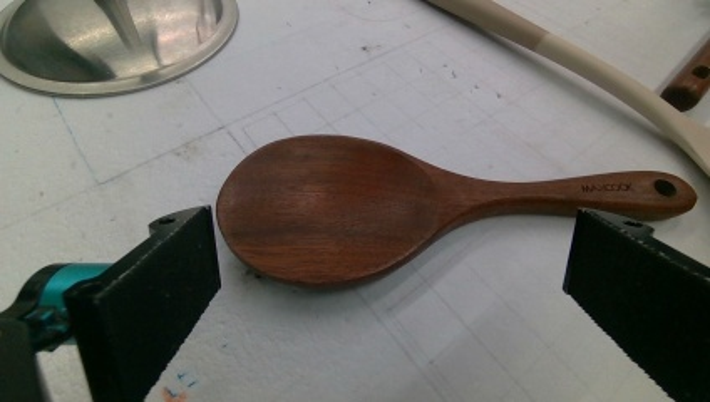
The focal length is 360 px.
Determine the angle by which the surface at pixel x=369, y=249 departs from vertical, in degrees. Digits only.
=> 82
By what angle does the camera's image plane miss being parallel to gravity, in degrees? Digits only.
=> 56
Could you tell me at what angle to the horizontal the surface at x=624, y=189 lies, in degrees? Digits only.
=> 0
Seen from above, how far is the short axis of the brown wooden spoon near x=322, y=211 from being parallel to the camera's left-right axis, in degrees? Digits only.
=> 82
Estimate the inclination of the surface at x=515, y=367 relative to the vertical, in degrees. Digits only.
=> 90
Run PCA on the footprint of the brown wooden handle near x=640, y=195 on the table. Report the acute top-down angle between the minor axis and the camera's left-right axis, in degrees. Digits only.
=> 83
